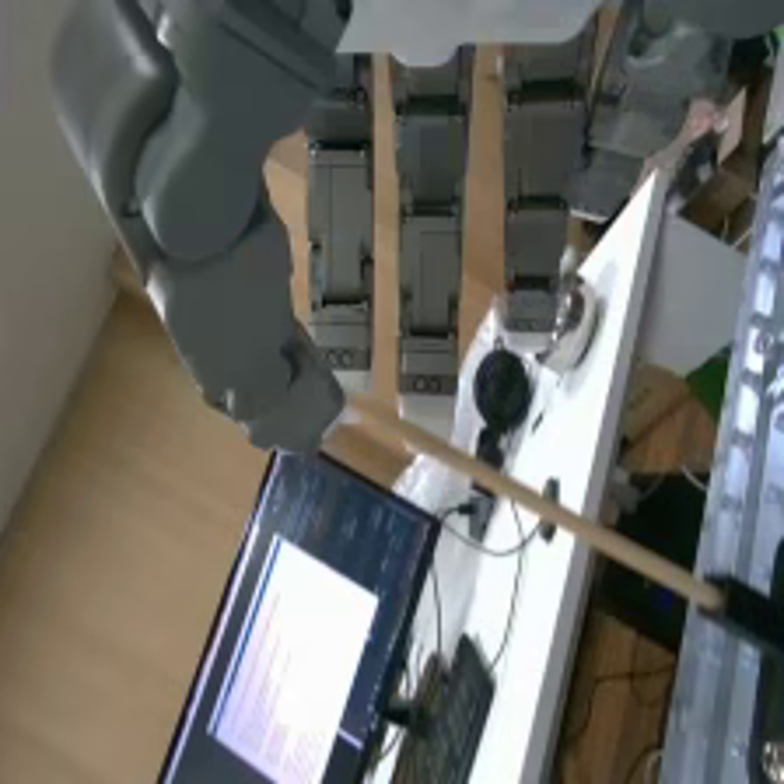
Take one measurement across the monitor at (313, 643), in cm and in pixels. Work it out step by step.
Physical size ≈ 32.7 cm
Opposite edges: (218, 610), (396, 672)
Apparent size = sqrt((396 - 218)^2 + (672 - 610)^2) = 188 px
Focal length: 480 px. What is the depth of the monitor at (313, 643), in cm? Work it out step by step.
Depth = focal length * physical size / apparent size = 480 * 32.7 / 188 = 83.5 cm
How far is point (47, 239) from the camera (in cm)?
192.4
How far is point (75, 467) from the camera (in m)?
2.396
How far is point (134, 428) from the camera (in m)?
2.452
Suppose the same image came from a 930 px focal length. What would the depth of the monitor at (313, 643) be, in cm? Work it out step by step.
Depth = focal length * physical size / apparent size = 930 * 32.7 / 188 = 161.8 cm
